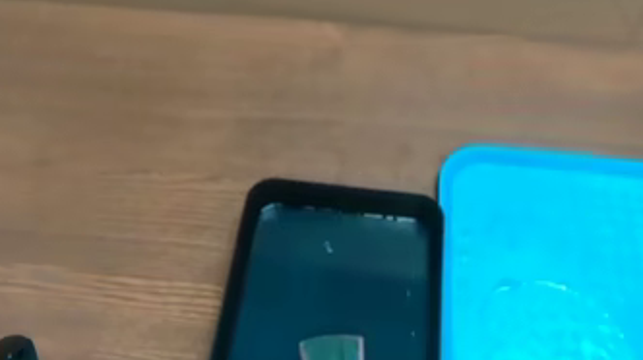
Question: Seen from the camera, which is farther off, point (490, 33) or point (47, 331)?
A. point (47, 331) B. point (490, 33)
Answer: B

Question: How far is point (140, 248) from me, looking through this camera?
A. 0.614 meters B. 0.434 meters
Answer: A

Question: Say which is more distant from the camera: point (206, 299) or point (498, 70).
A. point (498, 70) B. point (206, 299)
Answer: A

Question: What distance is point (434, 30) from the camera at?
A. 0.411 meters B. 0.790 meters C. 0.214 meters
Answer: B

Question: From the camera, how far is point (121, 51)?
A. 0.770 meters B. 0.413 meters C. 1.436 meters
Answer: A

